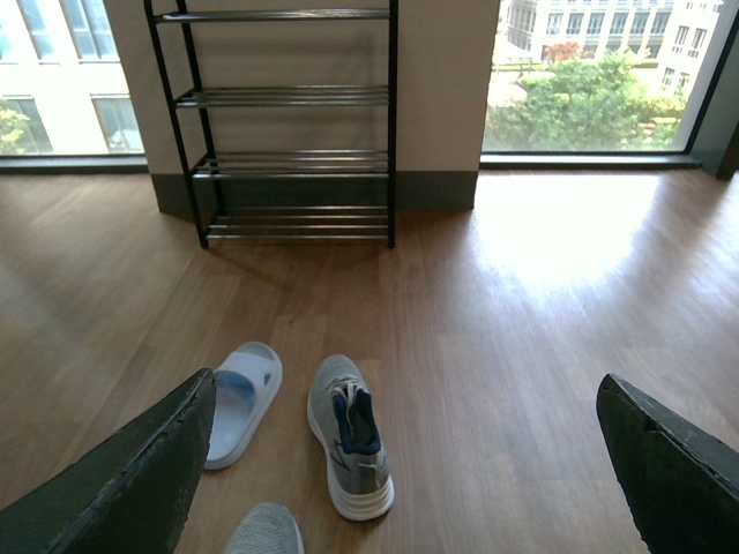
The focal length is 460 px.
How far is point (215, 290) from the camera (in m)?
1.017
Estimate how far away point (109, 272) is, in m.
1.076
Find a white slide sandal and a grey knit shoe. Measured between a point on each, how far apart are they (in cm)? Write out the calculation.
White slide sandal: pixel (249, 375), depth ≈ 73.5 cm
Grey knit shoe: pixel (340, 401), depth ≈ 57.1 cm
Difference across the image ≈ 15.5 cm
Depth difference = 73.5 − 57.1 = 16.4 cm
Straight-line distance = √(difference across the image² + depth difference²) = √(15.5² + 16.4²) = 22.6 cm
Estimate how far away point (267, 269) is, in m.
1.091
